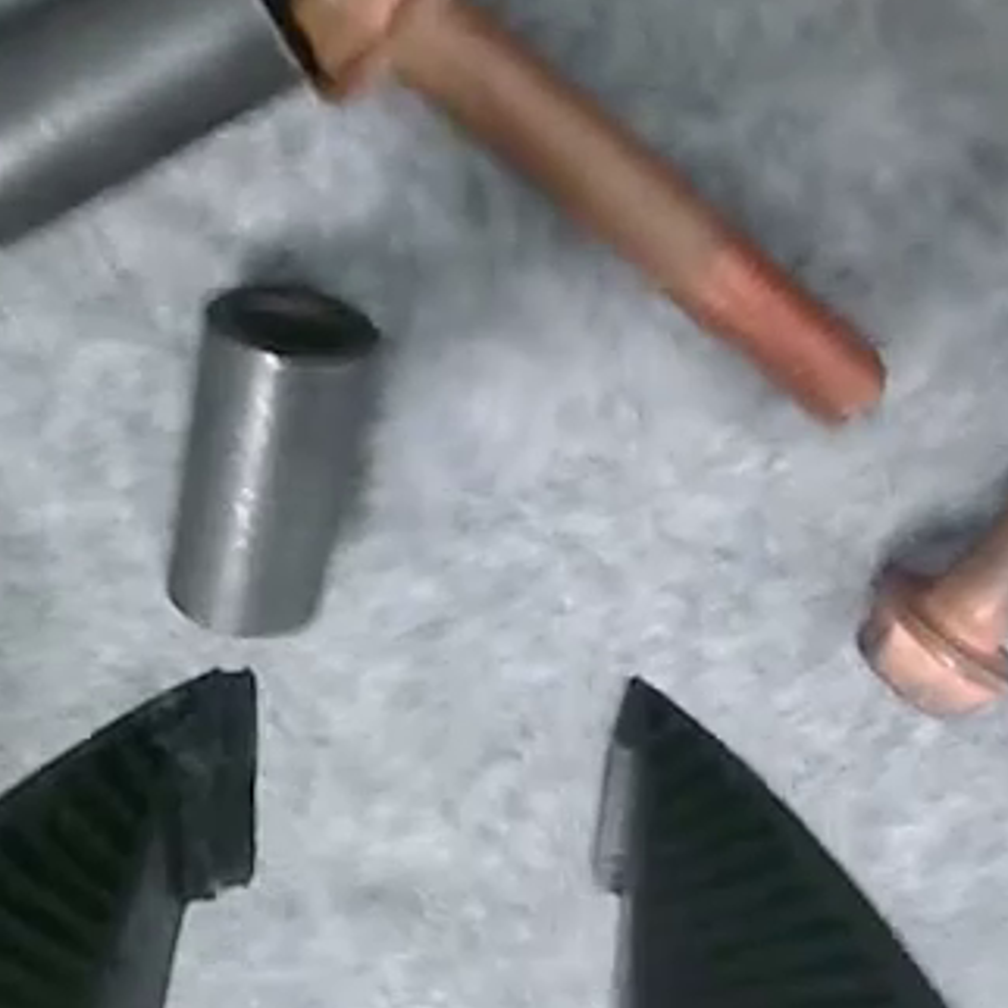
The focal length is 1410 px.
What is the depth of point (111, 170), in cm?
12.7
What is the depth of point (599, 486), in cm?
16.4
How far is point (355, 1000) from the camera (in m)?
0.208
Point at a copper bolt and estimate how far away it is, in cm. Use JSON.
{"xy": [577, 145], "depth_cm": 13.3}
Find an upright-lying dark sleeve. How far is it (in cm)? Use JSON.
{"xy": [267, 452], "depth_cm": 14.2}
